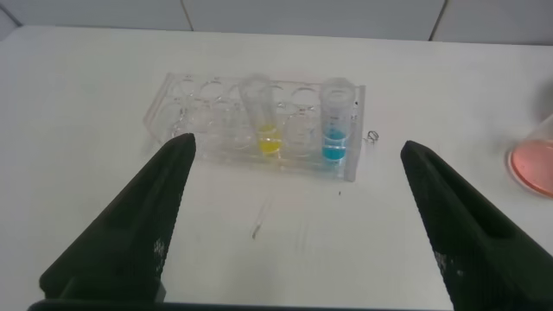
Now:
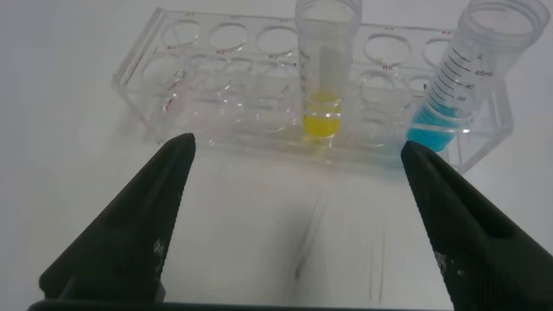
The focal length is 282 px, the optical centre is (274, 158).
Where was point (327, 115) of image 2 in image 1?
[268, 139]
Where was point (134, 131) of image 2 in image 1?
[153, 154]
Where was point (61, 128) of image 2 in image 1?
[106, 153]
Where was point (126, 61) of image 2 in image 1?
[146, 106]
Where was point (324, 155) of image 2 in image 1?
[274, 164]
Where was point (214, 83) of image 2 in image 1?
[204, 120]
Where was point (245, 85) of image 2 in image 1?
[224, 121]
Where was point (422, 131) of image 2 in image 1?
[324, 147]
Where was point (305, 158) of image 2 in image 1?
[262, 167]
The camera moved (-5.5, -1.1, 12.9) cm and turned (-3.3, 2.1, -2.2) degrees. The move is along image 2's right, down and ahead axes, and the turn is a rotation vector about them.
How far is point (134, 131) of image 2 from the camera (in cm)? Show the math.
Match in image 1: (153, 154)
Lens distortion: small
With the camera's turn undone = (153, 154) rotated by (3.3, -2.1, 2.2) degrees = (141, 133)
Shift in x = 141 − 134 = 7 px, too small to triangulate
Estimated depth ≈ 25.8 cm
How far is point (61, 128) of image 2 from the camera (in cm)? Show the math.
Match in image 1: (106, 153)
Lens distortion: small
With the camera's turn undone = (106, 153) rotated by (3.3, -2.1, 2.2) degrees = (92, 130)
Shift in x = 92 − 61 = 31 px
Pixels from centre = 92 − 274 = -182 px
Depth = (focal length × move right − pixels from centre × move ahead) ÷ shift = (282 × (-5.5) − (-182) × 12.9) ÷ 31 = (-1551 − (-2347.8)) ÷ 31 = 796.8 ÷ 31 = 25.7 cm
